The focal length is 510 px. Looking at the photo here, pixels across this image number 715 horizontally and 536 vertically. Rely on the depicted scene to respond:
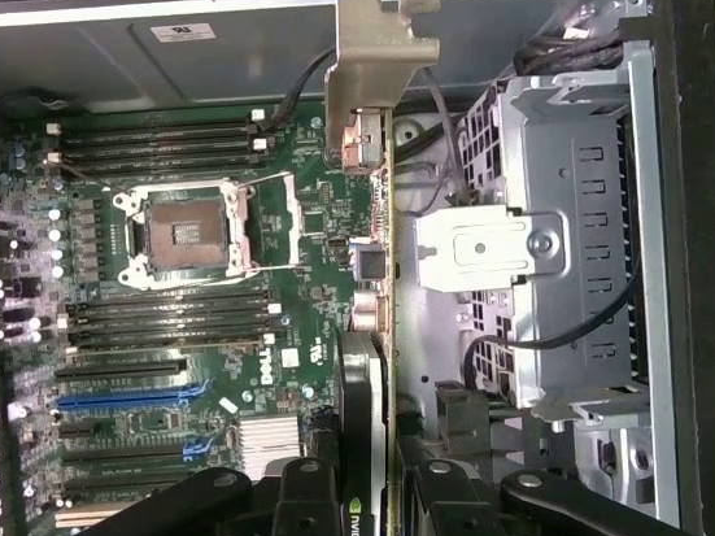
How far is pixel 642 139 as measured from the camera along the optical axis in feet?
0.769

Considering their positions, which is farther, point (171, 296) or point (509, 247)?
point (171, 296)

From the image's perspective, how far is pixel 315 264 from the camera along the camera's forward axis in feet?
1.222

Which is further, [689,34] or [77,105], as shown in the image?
[77,105]

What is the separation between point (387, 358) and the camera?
0.471 feet

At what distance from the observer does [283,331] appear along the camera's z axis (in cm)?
36.9

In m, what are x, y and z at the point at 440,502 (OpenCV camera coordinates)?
(0.015, 0.043, 0.093)

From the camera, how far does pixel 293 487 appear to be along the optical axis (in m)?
0.098

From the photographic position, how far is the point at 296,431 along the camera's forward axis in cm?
36.8

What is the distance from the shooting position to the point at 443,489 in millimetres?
100

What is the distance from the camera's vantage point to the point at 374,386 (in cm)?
13.7

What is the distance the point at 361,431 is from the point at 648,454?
19.5 centimetres

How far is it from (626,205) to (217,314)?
27.5 centimetres

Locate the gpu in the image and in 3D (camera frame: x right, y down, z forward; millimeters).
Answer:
[365, 417], at (2, 40, 136)

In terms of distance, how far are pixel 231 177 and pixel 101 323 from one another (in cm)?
14.2

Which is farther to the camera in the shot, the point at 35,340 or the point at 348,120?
the point at 35,340

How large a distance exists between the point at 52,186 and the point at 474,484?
14.59 inches

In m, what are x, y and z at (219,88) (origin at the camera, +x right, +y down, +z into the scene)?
(-0.093, -0.121, 0.344)
